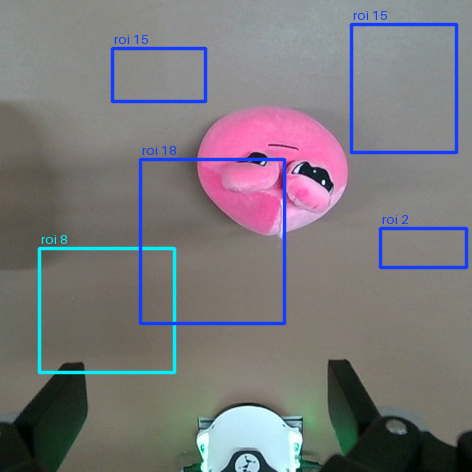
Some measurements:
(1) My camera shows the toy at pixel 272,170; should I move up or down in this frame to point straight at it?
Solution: up
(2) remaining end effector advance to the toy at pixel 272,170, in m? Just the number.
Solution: 0.259
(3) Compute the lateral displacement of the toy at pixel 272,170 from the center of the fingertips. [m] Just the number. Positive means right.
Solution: 0.051
